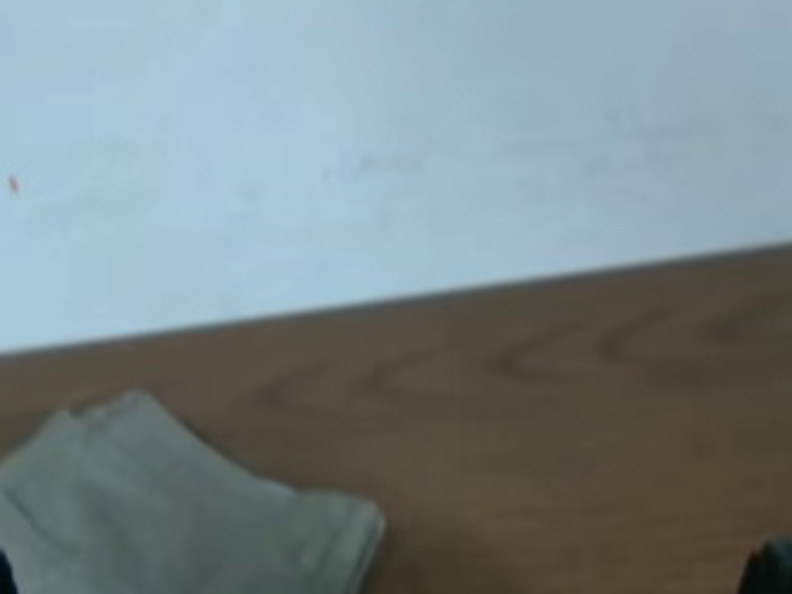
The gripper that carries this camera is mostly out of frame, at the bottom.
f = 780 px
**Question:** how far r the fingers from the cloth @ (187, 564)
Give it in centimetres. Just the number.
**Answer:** 32.7

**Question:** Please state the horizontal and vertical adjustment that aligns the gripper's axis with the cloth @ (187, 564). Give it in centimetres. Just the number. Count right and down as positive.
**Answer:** [-9.8, 21.8]

